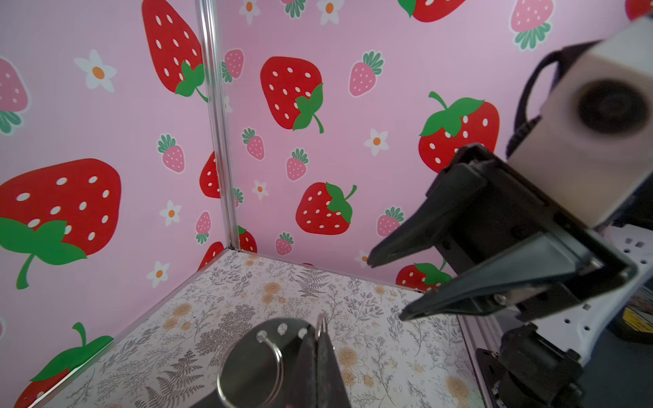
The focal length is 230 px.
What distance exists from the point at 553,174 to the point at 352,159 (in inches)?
20.42

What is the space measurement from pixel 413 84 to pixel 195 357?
0.720m

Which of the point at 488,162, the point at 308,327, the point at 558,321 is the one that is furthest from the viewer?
the point at 558,321

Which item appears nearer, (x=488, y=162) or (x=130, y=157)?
(x=488, y=162)

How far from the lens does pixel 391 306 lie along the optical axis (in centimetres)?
58.9

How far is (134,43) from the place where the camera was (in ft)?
1.542

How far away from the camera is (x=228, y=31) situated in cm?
61.7

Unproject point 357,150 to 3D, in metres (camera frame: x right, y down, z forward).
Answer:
(0.110, -0.160, 0.612)

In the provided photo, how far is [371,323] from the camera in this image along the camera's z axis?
0.542m

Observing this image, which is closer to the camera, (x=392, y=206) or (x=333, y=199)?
(x=392, y=206)

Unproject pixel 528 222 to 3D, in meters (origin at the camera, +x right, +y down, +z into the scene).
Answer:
(0.114, 0.004, 0.122)

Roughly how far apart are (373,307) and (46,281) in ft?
2.129

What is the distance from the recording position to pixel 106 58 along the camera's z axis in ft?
1.413

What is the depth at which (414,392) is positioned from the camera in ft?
1.346

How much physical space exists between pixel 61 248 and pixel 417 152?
74.8 cm

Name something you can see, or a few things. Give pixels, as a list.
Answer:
- strap [247,360]

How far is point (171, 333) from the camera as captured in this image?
500 millimetres

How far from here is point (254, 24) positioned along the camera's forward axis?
58.8 cm
